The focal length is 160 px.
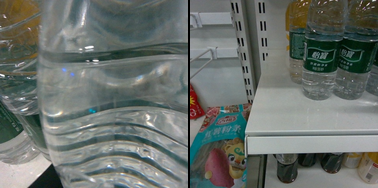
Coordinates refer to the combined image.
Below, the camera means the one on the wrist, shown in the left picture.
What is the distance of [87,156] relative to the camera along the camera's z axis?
0.275 ft

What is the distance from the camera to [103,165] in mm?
85

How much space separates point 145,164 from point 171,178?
0.015 m

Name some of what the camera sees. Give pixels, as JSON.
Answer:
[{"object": "water bottle", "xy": [135, 117]}]

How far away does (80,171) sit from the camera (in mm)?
70

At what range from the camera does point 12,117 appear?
0.157 m

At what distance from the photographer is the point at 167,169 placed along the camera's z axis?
77 millimetres

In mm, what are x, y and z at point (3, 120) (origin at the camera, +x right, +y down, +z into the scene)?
(-84, 25, 152)

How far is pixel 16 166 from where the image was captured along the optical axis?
8.57 inches

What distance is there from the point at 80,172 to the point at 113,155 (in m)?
0.033

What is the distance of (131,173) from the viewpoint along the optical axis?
3.05 inches

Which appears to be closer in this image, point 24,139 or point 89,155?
point 89,155

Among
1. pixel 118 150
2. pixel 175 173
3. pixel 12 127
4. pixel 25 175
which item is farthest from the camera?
pixel 25 175

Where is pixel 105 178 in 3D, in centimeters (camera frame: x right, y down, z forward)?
(0.6, 4.2, 7.6)

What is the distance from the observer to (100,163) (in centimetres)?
8.9

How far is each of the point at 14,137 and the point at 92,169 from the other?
138mm

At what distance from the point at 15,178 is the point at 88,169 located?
0.559 feet

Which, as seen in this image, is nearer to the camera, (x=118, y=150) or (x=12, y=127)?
(x=118, y=150)
